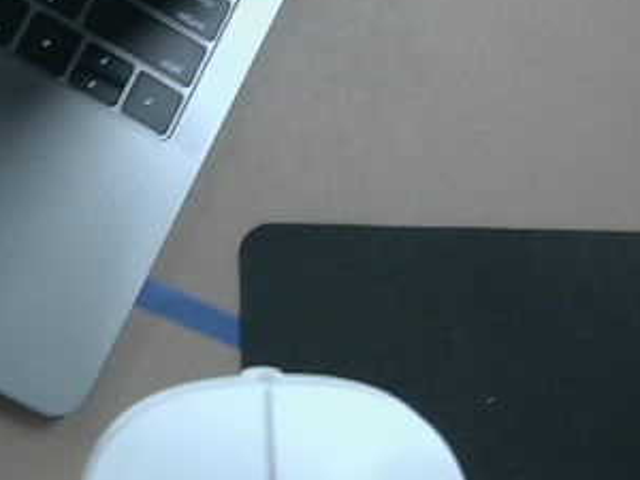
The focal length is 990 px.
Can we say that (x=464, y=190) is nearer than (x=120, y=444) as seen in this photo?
No

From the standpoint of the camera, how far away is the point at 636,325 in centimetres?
39.1

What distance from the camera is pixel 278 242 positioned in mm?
338

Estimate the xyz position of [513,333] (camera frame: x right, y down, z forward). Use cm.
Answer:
(6.9, 3.4, 36.9)

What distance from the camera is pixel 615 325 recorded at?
38.7 centimetres

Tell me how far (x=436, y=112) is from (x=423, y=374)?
96mm

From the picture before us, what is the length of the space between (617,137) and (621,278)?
0.181 feet

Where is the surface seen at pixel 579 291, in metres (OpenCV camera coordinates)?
(0.095, 0.019, 0.383)

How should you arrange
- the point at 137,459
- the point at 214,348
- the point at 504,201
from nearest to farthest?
the point at 137,459 → the point at 214,348 → the point at 504,201

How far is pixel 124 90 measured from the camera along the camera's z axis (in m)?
0.318

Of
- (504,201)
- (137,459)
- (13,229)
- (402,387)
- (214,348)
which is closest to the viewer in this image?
(137,459)

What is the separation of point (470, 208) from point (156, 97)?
12.4 cm

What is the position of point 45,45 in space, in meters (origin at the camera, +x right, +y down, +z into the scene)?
(-0.087, -0.062, 0.308)

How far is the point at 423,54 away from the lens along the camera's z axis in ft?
1.219

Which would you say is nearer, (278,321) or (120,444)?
(120,444)

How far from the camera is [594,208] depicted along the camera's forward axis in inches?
15.43

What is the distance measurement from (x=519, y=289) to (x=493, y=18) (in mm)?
103

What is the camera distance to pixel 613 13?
1.341ft

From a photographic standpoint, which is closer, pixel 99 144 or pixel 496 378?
pixel 99 144

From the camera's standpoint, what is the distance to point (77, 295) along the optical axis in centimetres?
30.3

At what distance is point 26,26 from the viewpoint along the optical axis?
30.7 cm

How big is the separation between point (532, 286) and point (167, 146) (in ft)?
0.479
